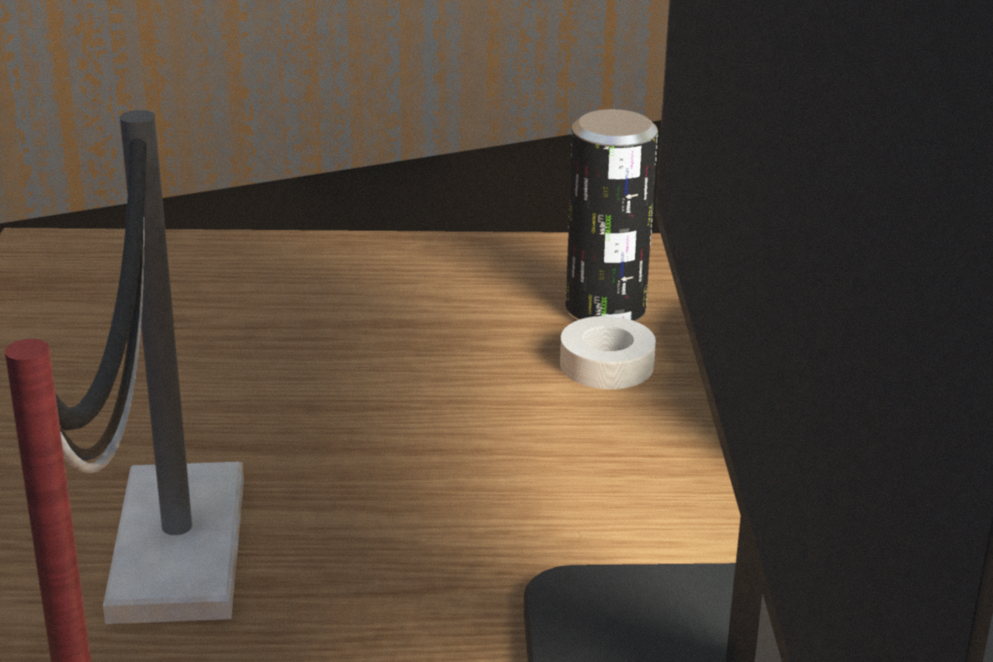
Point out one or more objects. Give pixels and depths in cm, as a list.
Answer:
- can (610, 214): 103.2 cm

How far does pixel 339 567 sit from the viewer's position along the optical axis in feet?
2.783

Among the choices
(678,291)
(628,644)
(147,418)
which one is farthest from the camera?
(147,418)

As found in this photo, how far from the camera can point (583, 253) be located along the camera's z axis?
3.451 feet

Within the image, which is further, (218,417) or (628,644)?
(218,417)

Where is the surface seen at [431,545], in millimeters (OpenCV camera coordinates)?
(-34, 112, 866)

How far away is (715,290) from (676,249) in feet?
0.396

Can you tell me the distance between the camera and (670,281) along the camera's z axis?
1.136 meters

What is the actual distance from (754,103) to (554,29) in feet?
9.569

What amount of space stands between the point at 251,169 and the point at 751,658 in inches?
108.97

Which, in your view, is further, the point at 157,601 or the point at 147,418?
the point at 147,418

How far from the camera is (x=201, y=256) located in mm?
1160

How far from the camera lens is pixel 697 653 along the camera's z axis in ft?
2.552

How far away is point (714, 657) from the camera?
775 mm

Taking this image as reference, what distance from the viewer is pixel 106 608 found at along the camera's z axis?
2.620 feet

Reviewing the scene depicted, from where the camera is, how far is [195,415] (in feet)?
3.202

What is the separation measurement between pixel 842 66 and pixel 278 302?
653 mm

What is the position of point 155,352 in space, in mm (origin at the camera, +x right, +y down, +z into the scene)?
(-163, 10, 794)
